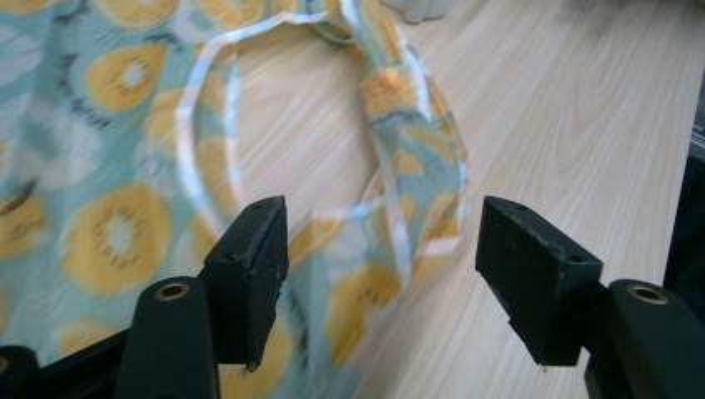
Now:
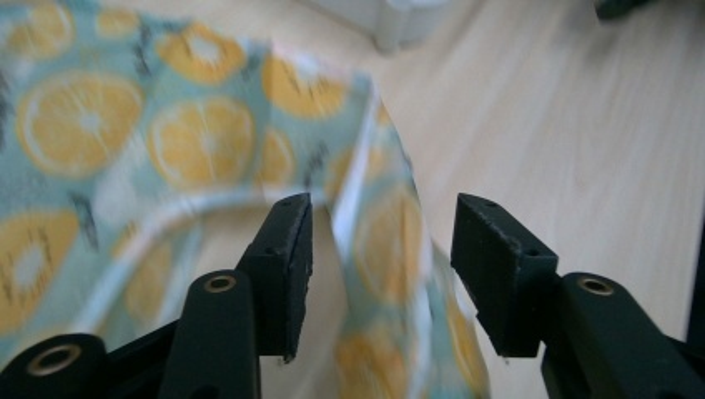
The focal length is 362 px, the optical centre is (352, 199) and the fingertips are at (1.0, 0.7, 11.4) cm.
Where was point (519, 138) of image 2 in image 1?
[524, 89]
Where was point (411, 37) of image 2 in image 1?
[435, 14]
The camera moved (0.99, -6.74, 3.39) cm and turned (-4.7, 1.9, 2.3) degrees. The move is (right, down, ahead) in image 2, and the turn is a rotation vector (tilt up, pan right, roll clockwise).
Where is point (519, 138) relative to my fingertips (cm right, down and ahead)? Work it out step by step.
Match in image 1: (524, 89)
Lens distortion: small
Without the rotation = (524, 89) rotated by (4.7, -1.9, -2.3) degrees = (509, 51)
Parallax in y = 51 - 138 = -87 px
Pixels from centre = 51 - 199 = -148 px
Depth = (focal length · move down - pixels from centre · move ahead) / parallax = (362 · (-6.74) - (-148) · 3.39) / (-87) = (-2439.88 - (-501.72)) / (-87) = -1938.16 / (-87) = 22.3 cm
Right of the camera = (x - centre x) · depth / focal length = (519 - 352) · 22.3 / 362 = 10.3 cm
Down from the camera = (y - centre y) · depth / focal length = (138 - 199) · 22.3 / 362 = -3.8 cm
Offset = (right, down, depth) - fingertips = (10.3, -3.8, 22.3) - (1.0, 0.7, 11.4) = (9.3, -4.5, 10.9) cm
Would closing now pinch that exact spot? no
